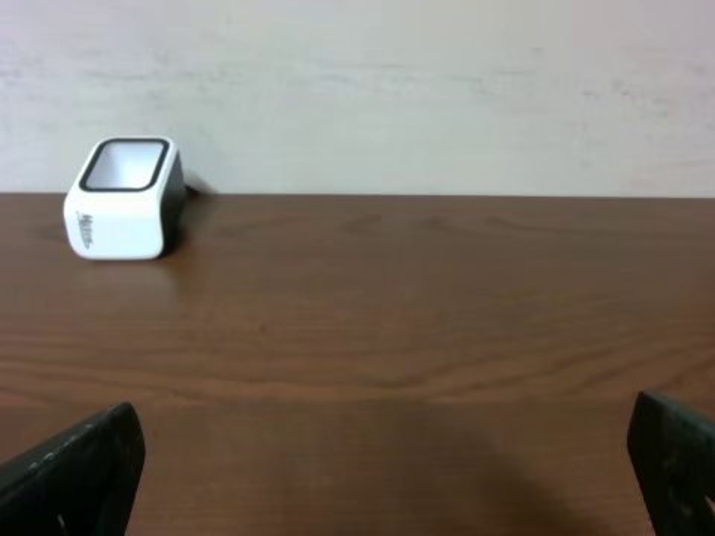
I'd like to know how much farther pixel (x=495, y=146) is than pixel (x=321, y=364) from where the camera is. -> 21.9 cm
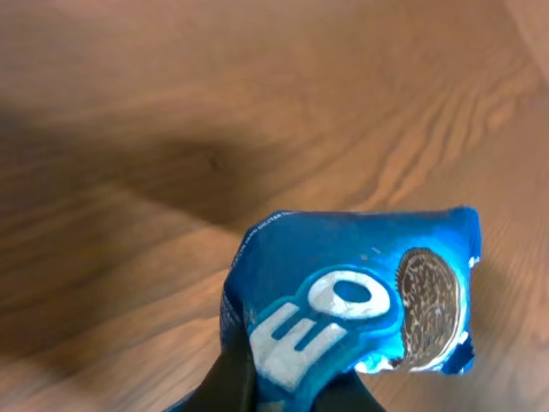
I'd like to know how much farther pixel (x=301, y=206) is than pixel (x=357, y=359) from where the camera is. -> 16.5 cm
